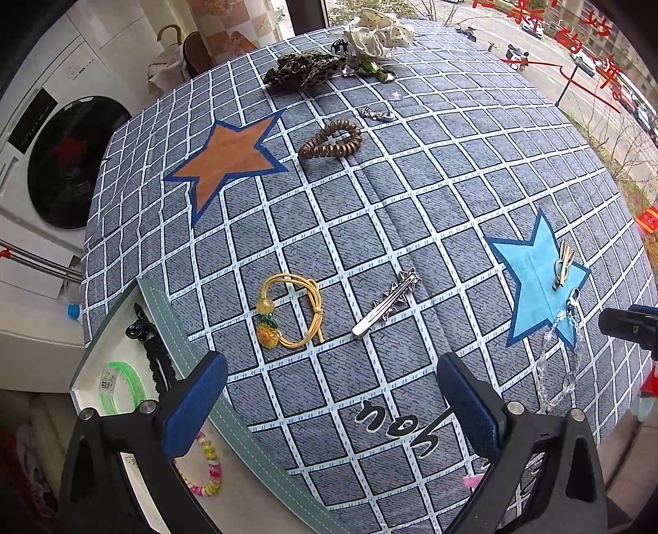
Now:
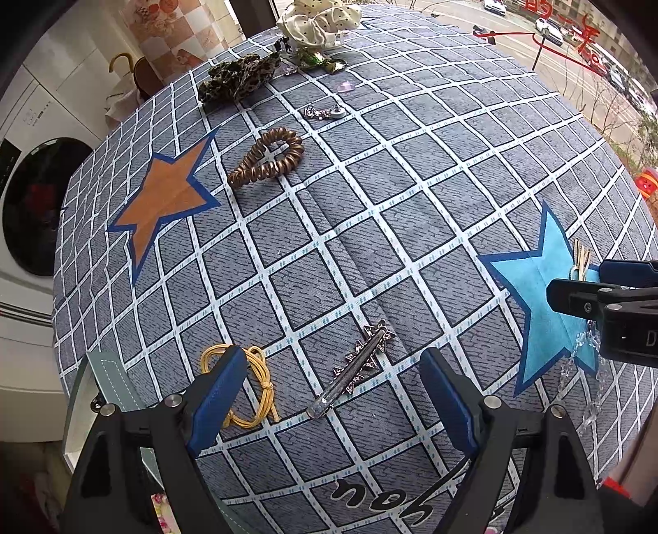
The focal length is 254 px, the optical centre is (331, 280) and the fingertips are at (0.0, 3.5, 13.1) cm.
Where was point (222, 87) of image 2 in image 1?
[290, 76]
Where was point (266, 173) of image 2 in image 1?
[331, 152]
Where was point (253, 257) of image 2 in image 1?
[315, 213]
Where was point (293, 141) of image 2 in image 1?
[354, 132]
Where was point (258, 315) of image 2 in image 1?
[316, 256]
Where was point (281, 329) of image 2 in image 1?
[334, 268]
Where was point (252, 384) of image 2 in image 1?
[304, 310]
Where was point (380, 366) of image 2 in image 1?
[408, 303]
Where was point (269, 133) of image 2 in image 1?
[335, 122]
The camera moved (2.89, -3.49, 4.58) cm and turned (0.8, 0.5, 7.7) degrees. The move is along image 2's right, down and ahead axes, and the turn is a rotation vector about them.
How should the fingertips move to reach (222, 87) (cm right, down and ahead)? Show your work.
In image 1: (290, 76)
Lens distortion: too large to triangulate
Depth by eye ≈ 18.9 cm
Right of the camera ≈ -11.4 cm
Down from the camera ≈ -20.1 cm
From the fingertips = (right, down, depth) − fingertips = (-11.4, -20.1, 18.9) − (0.0, 3.5, 13.1) = (-11.4, -23.6, 5.8) cm
Between the fingers? no
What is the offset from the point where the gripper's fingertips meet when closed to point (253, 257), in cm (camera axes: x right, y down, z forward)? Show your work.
In image 1: (315, 213)
Lens distortion: small
Corrected for the turn = (315, 213) rotated by (-0.8, -0.5, -7.7) degrees = (304, 220)
Shift in x = 304 − 253 = 51 px
Pixels from centre = 304 − 331 = -27 px
Depth = (focal length × move right − pixels from centre × move ahead) ÷ shift = (254 × 2.89 − (-27) × 4.58) ÷ 51 = (734.06 − (-123.66)) ÷ 51 = 857.72 ÷ 51 = 16.8 cm
Right of the camera ≈ -5.4 cm
Down from the camera ≈ -1.6 cm
From the fingertips = (right, down, depth) − fingertips = (-5.4, -1.6, 16.8) − (0.0, 3.5, 13.1) = (-5.4, -5.1, 3.7) cm
Between the fingers? no
